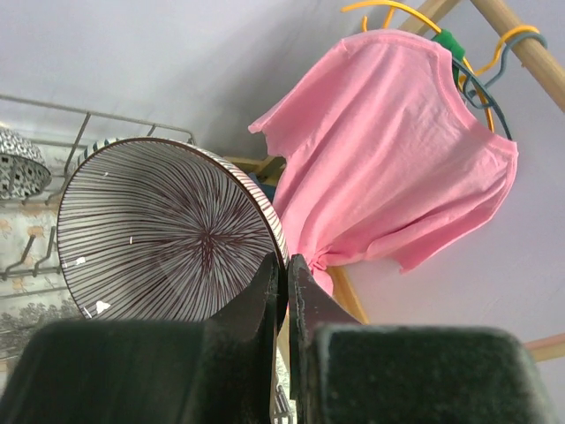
deeper of the spot at (215,34) and the spot at (231,142): The spot at (231,142)
deeper of the spot at (298,86) and the spot at (330,250): The spot at (330,250)
deeper of the spot at (365,258) and the spot at (83,223): The spot at (365,258)
true distance the spot at (298,86) to the spot at (330,250): 407 mm
the spot at (422,308) → the spot at (83,223) length: 680 mm
the spot at (422,308) camera depth: 701 mm
straight-line distance the spot at (365,258) to the spot at (231,142): 399 mm
